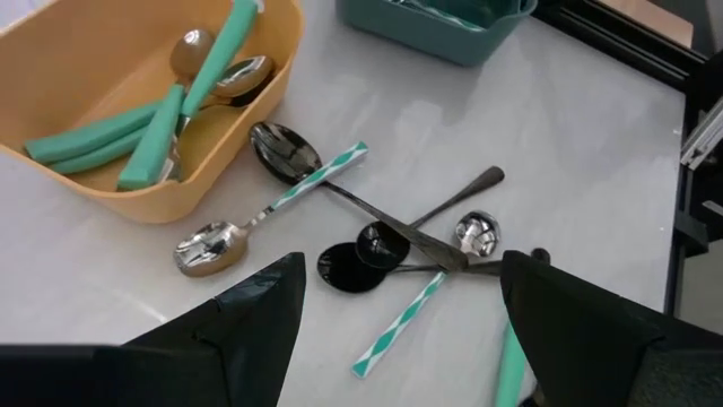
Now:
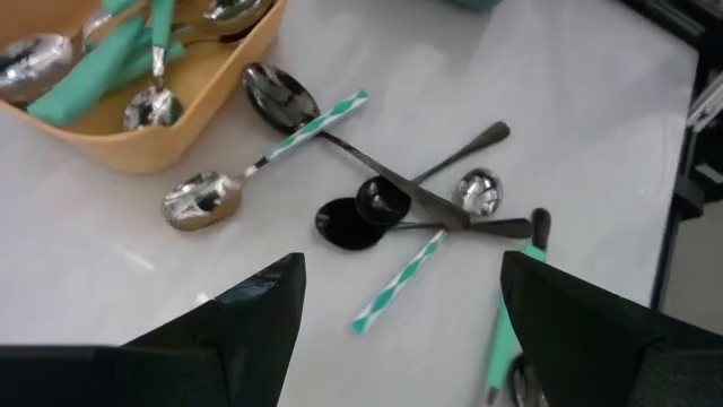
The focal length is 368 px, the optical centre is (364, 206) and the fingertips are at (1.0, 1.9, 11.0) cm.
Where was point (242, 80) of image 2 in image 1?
[250, 138]
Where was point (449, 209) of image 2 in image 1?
[446, 251]
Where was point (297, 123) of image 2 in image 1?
[300, 174]
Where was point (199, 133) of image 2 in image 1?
[211, 187]
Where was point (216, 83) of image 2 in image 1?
[226, 141]
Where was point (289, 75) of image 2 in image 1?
[293, 131]
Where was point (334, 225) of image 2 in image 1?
[336, 269]
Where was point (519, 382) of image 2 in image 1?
out of view
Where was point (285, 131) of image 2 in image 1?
[289, 182]
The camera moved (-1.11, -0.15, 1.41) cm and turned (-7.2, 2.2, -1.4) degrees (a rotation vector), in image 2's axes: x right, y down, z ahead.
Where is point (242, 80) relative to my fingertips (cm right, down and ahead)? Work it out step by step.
Match in image 1: (250, 138)
Lens distortion: small
Corrected for the turn = (250, 138) rotated by (7.2, -2.2, 1.4) degrees = (233, 84)
Parallax in x = 233 - 242 = -9 px, too small to triangulate
Depth by eye ~ 26.4 cm
Right of the camera ~ -8.9 cm
Down from the camera ~ -9.1 cm
Offset = (right, down, depth) - fingertips = (-8.9, -9.1, 26.4) - (1.0, 1.9, 11.0) = (-9.9, -11.0, 15.4) cm
Would the fingertips close on that exact spot? no
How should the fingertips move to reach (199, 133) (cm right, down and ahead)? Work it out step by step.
Match in image 1: (211, 187)
Lens distortion: small
Corrected for the turn = (211, 187) rotated by (7.2, -2.2, 1.4) degrees = (193, 135)
Parallax in x = 193 - 199 = -6 px, too small to triangulate
Depth by eye ~ 26.6 cm
Right of the camera ~ -12.1 cm
Down from the camera ~ -5.3 cm
Offset = (right, down, depth) - fingertips = (-12.1, -5.3, 26.6) - (1.0, 1.9, 11.0) = (-13.1, -7.2, 15.6) cm
Would the fingertips close on that exact spot? no
